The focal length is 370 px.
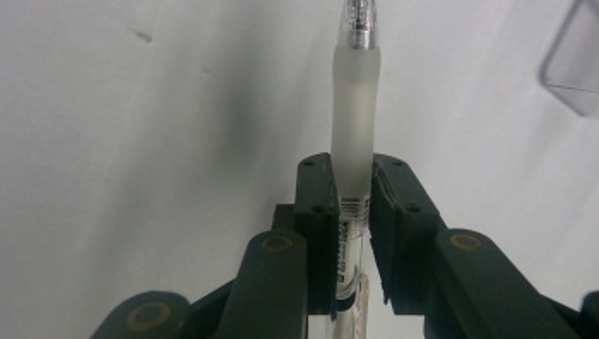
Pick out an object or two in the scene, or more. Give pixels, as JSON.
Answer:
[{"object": "pen", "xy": [353, 88]}]

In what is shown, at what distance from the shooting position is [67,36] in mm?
96

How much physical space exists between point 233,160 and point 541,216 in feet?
0.62

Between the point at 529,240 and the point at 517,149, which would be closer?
the point at 517,149

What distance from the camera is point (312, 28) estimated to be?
12.1 cm

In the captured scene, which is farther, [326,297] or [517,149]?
[517,149]

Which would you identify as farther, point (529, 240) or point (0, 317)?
point (529, 240)

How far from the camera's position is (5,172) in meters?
0.10

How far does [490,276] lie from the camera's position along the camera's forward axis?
0.195ft

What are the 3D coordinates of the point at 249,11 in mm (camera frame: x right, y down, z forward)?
(-15, -47, 111)

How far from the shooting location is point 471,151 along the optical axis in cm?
17.1

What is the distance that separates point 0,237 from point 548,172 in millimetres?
242

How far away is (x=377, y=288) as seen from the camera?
0.577 feet

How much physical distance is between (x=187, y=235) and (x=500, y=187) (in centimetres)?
15.6

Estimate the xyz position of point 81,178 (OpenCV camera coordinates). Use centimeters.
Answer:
(-6.2, 0.3, 10.8)

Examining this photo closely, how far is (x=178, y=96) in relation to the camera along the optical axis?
0.11 metres

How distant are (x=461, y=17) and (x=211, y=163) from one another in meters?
0.11

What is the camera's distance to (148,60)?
10.5cm
